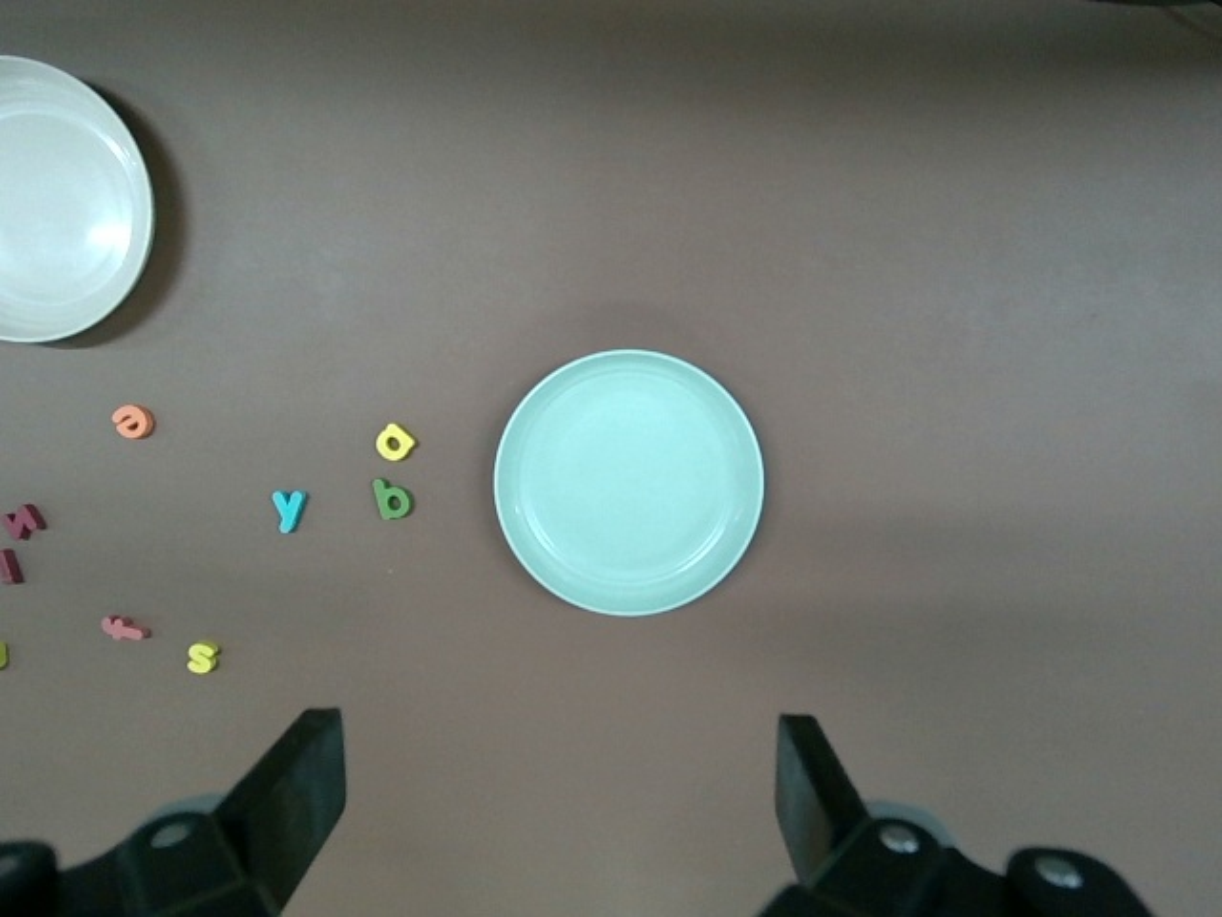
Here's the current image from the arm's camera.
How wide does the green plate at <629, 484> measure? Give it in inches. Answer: 7.9 inches
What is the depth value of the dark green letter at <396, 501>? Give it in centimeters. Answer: 57.9 centimeters
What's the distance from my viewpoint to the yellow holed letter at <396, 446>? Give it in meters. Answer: 0.574 meters
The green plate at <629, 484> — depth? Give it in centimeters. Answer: 56.6 centimeters
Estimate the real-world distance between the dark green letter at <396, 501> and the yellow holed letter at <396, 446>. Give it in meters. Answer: 0.044 meters
